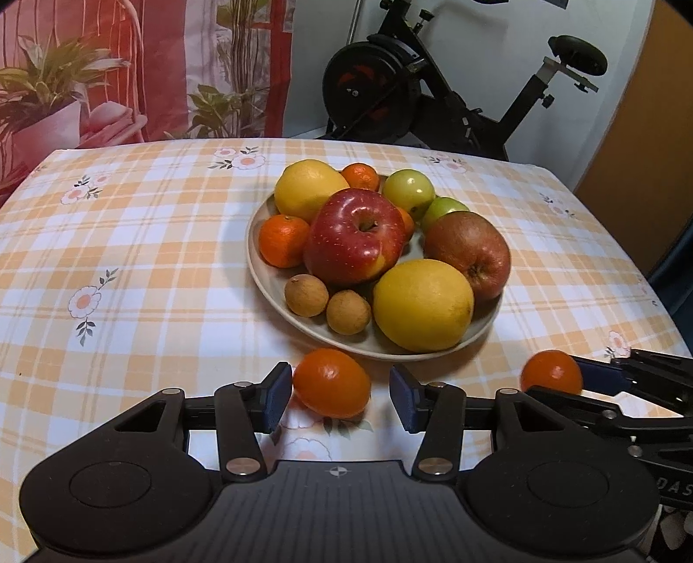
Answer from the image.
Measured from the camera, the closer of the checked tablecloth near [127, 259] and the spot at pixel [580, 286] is the checked tablecloth near [127, 259].
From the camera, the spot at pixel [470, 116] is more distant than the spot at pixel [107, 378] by 71.8 cm.
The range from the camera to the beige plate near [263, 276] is 21.1 cm.
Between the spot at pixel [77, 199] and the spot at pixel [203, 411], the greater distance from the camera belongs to the spot at pixel [77, 199].
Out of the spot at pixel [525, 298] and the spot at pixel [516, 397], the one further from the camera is the spot at pixel [525, 298].
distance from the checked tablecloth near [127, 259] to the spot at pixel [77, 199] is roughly 14.7 cm
